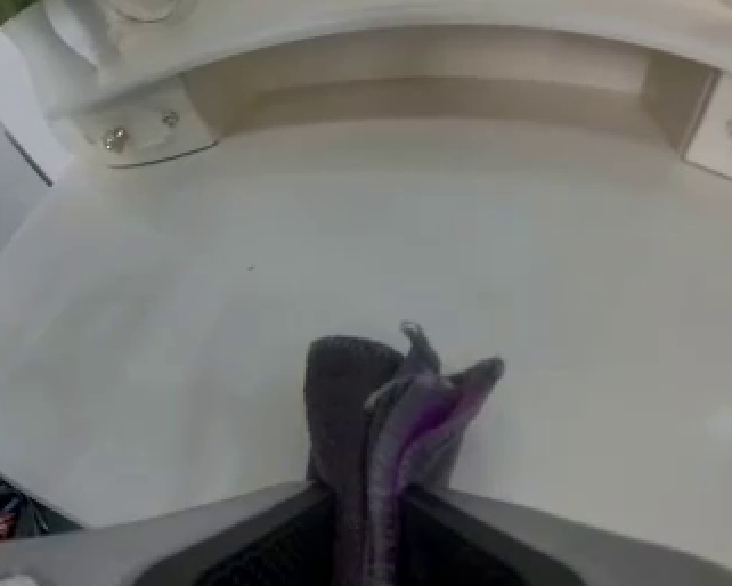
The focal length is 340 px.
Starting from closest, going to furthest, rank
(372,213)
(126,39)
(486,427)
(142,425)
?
(486,427) < (142,425) < (372,213) < (126,39)

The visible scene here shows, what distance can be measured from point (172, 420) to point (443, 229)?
177 millimetres

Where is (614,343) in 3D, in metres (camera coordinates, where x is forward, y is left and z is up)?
(0.137, -0.115, -0.022)

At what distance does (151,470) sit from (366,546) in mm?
119

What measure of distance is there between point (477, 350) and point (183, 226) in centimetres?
22.0

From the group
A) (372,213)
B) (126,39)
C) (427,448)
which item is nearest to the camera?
(427,448)

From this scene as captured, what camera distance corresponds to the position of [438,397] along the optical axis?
10.5 cm

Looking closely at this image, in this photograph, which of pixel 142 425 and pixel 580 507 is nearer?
pixel 580 507

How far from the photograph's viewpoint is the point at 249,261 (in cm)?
20.4

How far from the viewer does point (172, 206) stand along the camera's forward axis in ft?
0.846

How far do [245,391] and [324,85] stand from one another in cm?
31.1

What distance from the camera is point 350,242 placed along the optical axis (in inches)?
7.75

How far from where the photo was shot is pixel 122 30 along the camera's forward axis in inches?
11.72

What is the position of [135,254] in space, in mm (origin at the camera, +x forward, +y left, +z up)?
(234, 175, 31)

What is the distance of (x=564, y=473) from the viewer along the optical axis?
11.4 centimetres

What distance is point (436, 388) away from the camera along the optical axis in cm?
10.6

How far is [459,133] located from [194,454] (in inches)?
10.41

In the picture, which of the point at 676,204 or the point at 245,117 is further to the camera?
the point at 245,117

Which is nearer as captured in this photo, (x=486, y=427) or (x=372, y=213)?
(x=486, y=427)

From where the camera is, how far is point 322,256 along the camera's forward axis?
195 mm

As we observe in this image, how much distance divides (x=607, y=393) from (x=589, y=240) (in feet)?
0.285

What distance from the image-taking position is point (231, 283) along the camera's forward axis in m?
0.196

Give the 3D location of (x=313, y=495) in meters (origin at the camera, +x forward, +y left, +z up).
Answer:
(0.089, 0.015, -0.058)
